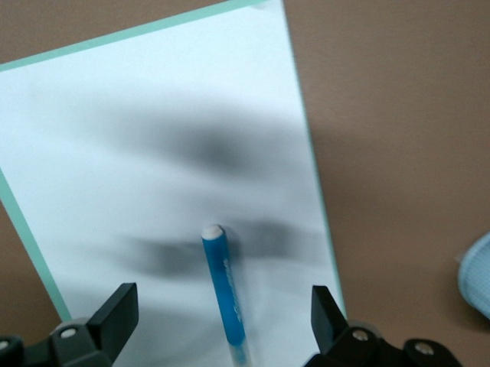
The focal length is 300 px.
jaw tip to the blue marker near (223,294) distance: 2.4 in
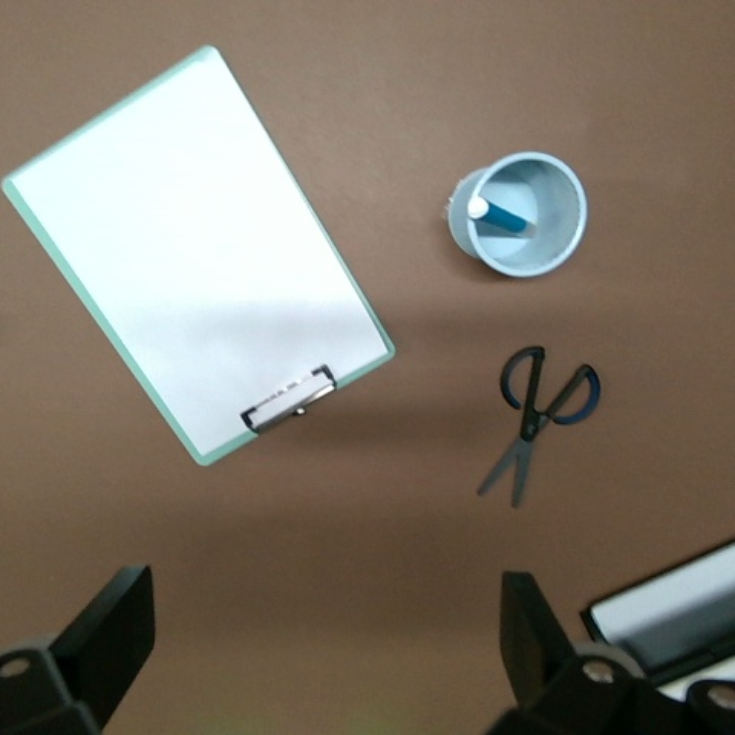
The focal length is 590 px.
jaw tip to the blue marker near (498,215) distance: 14.0 in
